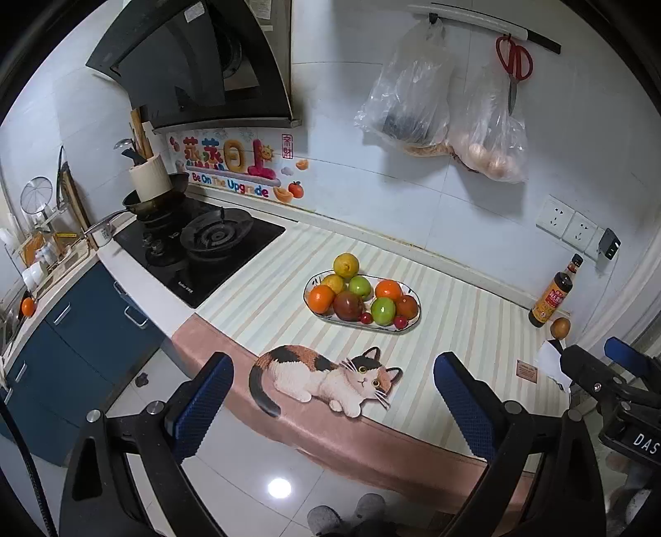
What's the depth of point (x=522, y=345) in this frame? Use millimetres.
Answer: Approximately 524 millimetres
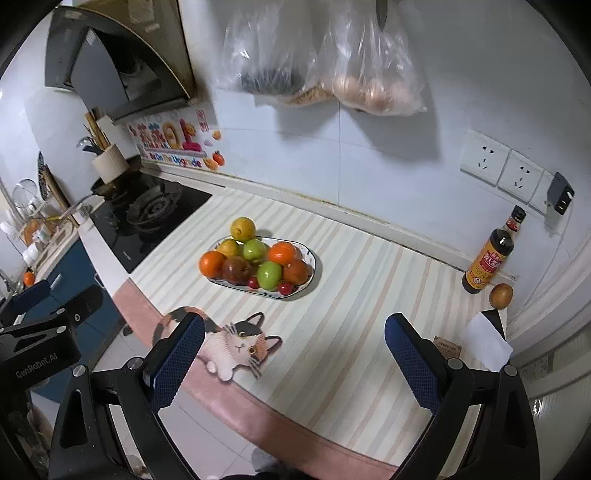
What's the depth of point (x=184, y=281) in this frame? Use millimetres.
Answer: Approximately 543 millimetres
